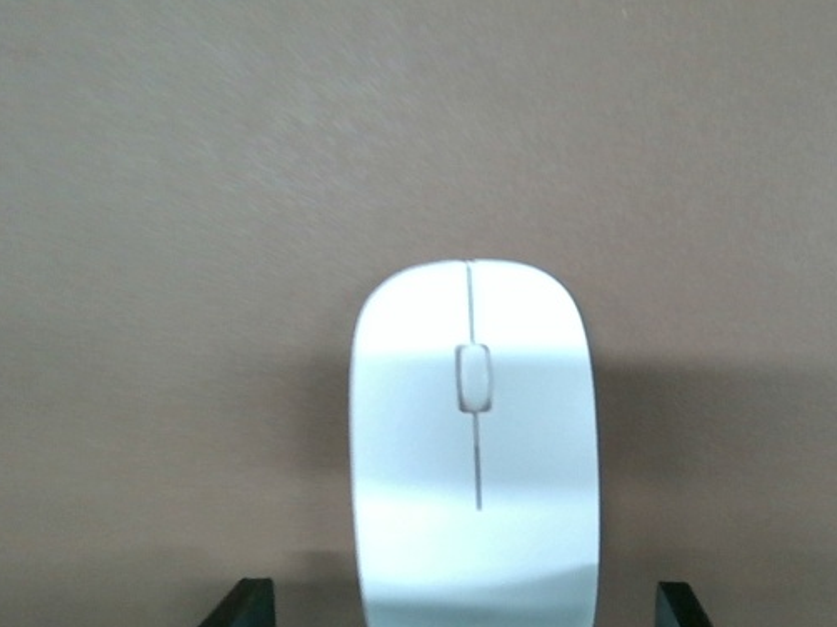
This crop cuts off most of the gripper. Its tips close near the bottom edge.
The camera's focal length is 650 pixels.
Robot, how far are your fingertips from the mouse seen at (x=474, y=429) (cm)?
4.8
